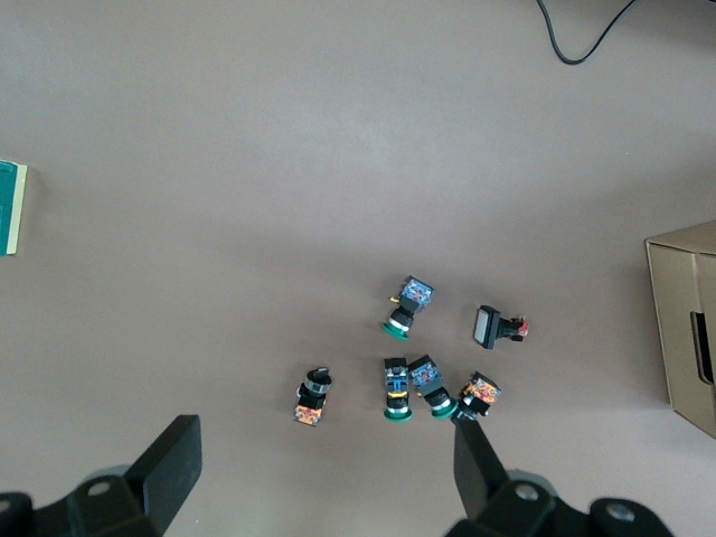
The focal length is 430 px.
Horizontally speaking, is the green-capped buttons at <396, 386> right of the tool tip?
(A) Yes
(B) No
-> (A)
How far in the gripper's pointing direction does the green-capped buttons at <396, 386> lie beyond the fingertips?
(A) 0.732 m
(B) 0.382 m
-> (B)
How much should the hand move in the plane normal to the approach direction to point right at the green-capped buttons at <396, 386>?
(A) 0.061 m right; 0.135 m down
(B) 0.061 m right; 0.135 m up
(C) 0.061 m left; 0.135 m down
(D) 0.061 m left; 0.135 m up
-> (A)
